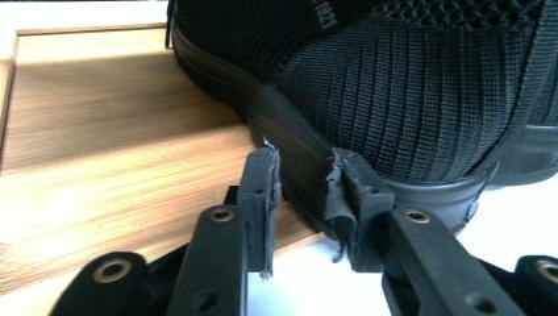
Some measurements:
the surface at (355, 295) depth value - 0.118 meters
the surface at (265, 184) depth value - 0.080 meters
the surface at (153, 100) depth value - 0.172 meters
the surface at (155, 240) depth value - 0.116 meters
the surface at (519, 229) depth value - 0.154 meters
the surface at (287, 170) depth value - 0.130 meters
